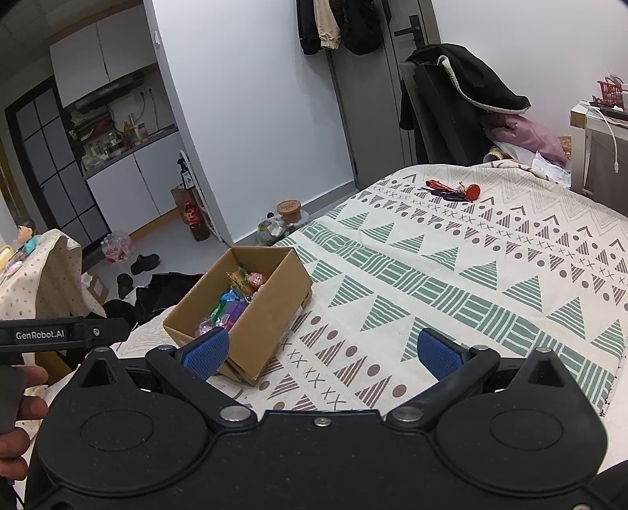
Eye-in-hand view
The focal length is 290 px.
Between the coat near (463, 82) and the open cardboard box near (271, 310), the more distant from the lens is the coat.
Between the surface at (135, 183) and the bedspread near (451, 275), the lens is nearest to the bedspread near (451, 275).
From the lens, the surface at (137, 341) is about 48.0 cm away.
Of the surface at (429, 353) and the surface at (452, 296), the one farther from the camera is the surface at (452, 296).
